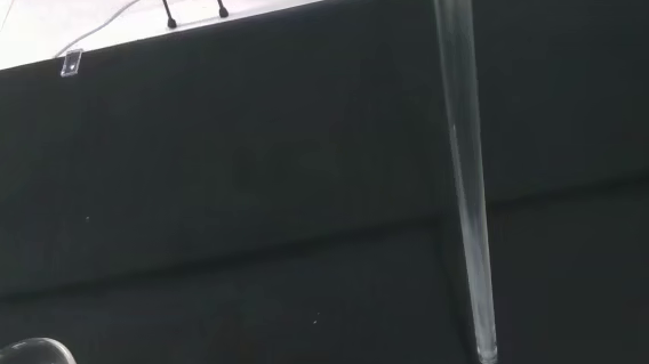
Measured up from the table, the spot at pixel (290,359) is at 0 millimeters.
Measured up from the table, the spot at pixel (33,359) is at 81 millimeters.
